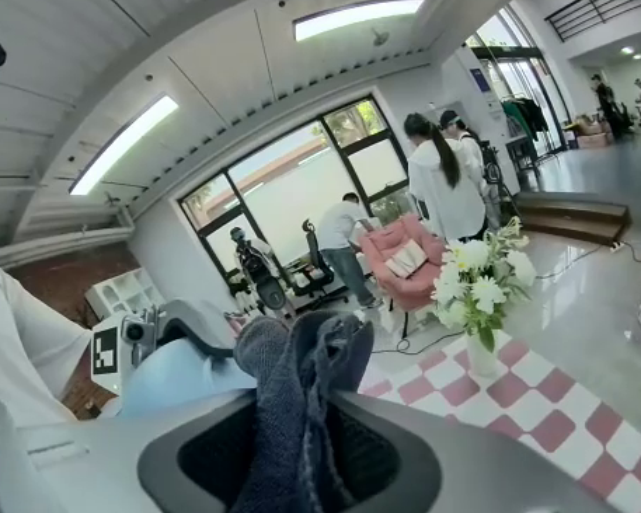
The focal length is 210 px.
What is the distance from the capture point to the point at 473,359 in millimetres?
410

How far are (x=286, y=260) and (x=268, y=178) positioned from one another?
1269mm

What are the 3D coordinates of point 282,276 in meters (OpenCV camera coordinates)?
(-0.567, 0.300, 3.139)

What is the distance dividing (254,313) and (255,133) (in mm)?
2631

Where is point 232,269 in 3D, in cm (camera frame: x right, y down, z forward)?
(-141.0, 19.3, 321.2)

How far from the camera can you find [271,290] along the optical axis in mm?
2738

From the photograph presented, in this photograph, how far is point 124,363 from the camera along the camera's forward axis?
0.475ft

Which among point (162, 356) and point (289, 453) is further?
point (162, 356)

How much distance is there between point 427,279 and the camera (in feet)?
5.470

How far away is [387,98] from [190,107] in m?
2.613

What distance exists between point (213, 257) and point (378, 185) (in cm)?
280.4

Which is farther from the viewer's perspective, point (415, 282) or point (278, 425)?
point (415, 282)

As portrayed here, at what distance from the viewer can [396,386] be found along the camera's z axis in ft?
1.650

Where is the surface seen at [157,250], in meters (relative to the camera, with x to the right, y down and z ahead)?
(-2.564, -0.171, 2.826)

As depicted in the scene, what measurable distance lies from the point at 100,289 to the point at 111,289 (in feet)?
0.587

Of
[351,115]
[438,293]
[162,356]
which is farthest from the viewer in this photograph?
[351,115]

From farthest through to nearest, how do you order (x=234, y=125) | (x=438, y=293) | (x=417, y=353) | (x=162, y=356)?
1. (x=234, y=125)
2. (x=417, y=353)
3. (x=438, y=293)
4. (x=162, y=356)

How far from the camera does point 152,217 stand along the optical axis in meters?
2.760

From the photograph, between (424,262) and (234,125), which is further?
(234,125)

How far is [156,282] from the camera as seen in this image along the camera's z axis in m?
2.872

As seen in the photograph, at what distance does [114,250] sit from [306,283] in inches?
117.30

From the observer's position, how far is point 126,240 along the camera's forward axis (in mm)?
2713

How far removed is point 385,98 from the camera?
278.4cm
